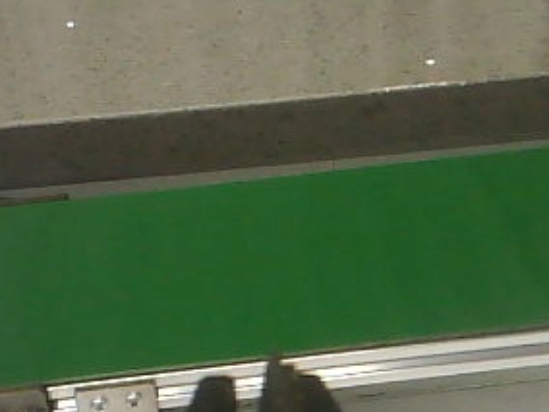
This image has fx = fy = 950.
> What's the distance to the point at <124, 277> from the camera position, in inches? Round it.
That's 18 in.
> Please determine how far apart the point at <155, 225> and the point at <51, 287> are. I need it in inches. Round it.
Around 3 in, point to point.
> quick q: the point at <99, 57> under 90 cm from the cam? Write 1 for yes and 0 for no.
1
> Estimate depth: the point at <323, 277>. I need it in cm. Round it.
44 cm.
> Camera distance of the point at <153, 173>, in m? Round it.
It's 0.57 m away.
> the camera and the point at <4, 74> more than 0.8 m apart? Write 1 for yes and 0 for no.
0
